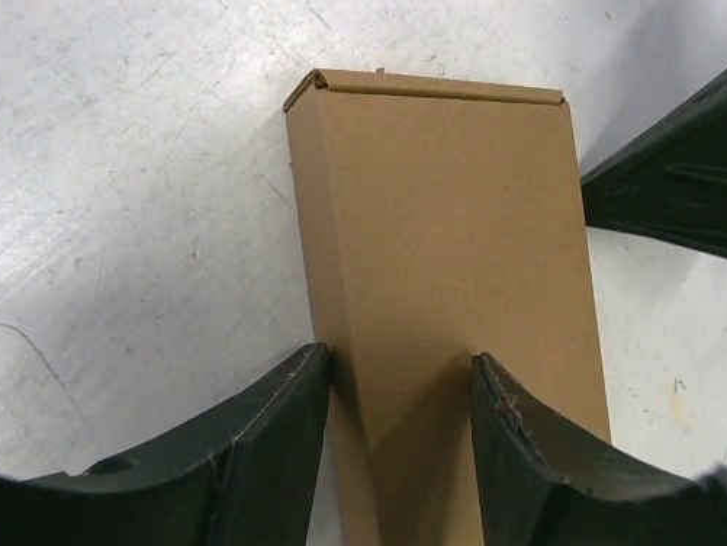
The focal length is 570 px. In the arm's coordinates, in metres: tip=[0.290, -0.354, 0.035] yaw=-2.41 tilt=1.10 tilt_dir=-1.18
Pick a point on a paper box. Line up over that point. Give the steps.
Paper box: at (449, 305)
Where the gripper would land: (397, 362)
Offset right in the image ≈ 0.011 m
Offset up in the image ≈ 0.015 m
Image right, in the arm's axes = (cos(yaw), sin(yaw)) = (cos(-2.41), sin(-2.41)) = (-0.744, -0.668)
Image up, in the arm's axes = (-sin(yaw), cos(yaw)) = (0.668, -0.744)
Move = offset right × image right + offset up × image up = 0.011 × (-0.744, -0.668) + 0.015 × (0.668, -0.744) = (0.002, -0.019) m
New position = tip + move = (0.290, -0.354) + (0.002, -0.019) = (0.292, -0.373) m
Length of the move = √(0.002² + (-0.019)²) = 0.019 m
Lined up before moving (within 0.02 m)? 0.019 < 0.02, so yes
